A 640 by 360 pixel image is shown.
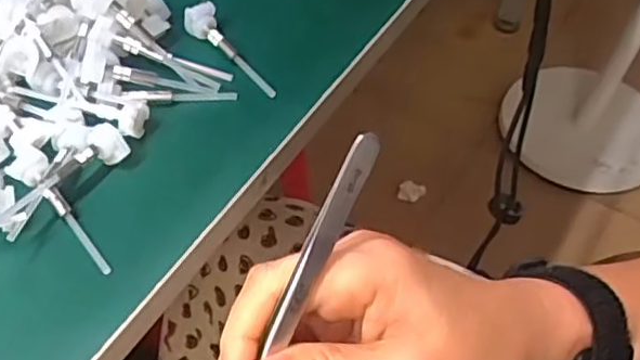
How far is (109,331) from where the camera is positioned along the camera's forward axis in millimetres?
273

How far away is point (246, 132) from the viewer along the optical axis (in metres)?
0.35

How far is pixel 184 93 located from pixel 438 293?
0.17 meters

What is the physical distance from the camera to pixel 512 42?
1399 mm

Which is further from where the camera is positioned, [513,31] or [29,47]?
[513,31]

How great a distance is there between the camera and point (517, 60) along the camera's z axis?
141.7cm

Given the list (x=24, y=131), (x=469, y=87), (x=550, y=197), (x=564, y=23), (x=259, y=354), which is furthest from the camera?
(x=564, y=23)

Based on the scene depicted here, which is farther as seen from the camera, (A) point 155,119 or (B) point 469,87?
(B) point 469,87

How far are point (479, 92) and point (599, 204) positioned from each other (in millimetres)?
336

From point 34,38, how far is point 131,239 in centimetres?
11.5

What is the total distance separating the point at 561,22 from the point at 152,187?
138.3 centimetres

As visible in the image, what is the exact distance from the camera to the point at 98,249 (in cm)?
29.3

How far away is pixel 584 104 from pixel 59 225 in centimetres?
115.1

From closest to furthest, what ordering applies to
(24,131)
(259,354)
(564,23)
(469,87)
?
1. (259,354)
2. (24,131)
3. (469,87)
4. (564,23)

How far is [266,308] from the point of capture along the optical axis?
0.24 meters

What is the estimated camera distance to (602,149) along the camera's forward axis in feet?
4.10

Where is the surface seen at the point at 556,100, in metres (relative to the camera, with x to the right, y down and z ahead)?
(0.420, -0.141, 1.276)

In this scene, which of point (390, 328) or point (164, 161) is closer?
point (390, 328)

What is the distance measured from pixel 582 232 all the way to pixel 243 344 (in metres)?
1.07

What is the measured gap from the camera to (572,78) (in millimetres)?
1287

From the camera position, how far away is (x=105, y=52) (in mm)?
346

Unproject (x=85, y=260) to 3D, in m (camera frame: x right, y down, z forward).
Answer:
(-0.101, 0.035, 0.290)

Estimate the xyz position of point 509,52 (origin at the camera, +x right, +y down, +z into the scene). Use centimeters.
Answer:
(37.1, -24.9, 140.5)
